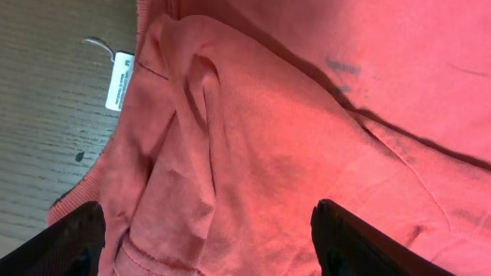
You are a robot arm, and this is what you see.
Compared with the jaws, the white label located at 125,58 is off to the left.
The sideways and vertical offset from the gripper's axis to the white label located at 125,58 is 1.8 inches left and 0.9 inches up.
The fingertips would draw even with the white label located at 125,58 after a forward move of 3.5 inches.
